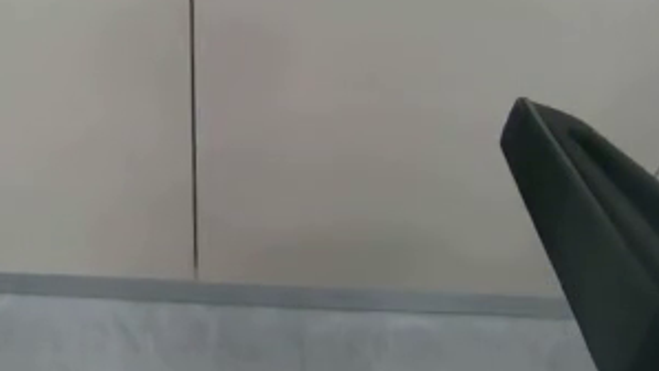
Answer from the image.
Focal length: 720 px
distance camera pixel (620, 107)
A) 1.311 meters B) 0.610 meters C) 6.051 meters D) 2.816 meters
B
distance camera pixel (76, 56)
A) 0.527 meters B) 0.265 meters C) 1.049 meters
A
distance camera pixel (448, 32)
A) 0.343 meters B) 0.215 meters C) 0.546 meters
C
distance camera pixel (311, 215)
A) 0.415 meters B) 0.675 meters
B
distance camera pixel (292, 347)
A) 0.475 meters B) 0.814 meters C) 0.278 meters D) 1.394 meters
B
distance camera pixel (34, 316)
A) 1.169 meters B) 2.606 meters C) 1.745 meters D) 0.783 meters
D
